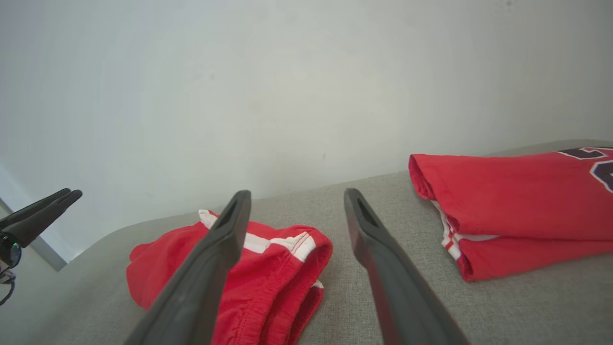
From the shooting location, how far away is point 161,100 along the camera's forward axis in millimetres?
541

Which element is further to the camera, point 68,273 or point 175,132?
point 175,132

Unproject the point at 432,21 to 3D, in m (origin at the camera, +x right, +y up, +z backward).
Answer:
(0.212, 0.251, -0.384)

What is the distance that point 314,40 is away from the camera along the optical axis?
428 millimetres

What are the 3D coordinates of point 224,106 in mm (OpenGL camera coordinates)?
(-176, 145, -519)

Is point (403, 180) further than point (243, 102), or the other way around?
point (243, 102)

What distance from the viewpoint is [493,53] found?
38.6 centimetres

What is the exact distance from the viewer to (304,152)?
535 millimetres

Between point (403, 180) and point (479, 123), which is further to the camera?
point (479, 123)

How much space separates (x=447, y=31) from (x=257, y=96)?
364 millimetres

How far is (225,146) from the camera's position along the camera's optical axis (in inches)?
22.28

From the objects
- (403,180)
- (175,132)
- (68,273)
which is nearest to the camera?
(403,180)

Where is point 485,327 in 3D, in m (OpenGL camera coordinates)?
(0.123, -0.106, -0.155)

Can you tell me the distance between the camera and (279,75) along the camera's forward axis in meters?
0.47

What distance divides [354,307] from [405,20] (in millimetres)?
435

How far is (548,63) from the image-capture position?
0.38 metres

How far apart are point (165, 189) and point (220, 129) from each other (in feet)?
0.90

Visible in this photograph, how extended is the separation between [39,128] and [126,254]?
0.61 meters

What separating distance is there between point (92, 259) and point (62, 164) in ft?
1.65

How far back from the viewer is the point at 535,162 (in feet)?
0.76

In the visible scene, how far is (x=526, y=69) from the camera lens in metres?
0.39

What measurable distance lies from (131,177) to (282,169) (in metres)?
0.46

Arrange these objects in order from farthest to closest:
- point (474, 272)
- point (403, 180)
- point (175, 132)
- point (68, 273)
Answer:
1. point (175, 132)
2. point (68, 273)
3. point (403, 180)
4. point (474, 272)
